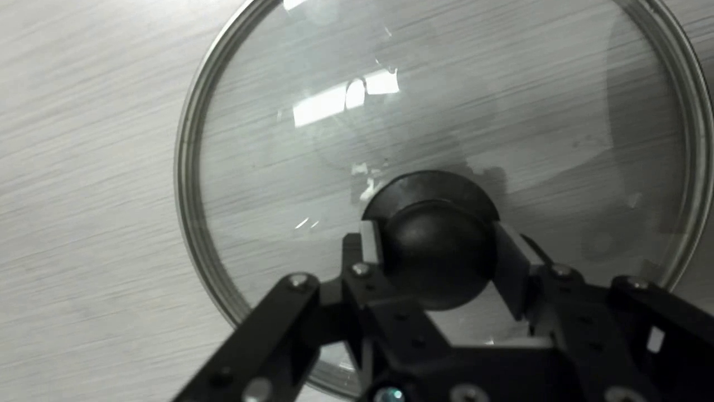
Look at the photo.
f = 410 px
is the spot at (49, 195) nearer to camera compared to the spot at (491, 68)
No.
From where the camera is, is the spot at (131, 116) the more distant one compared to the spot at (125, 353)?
No.
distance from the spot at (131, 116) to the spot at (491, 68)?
About 17.4 cm.
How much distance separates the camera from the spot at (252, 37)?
About 18.4 cm.
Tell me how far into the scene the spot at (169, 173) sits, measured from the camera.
About 21.4 cm.
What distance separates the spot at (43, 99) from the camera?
About 20.4 cm.
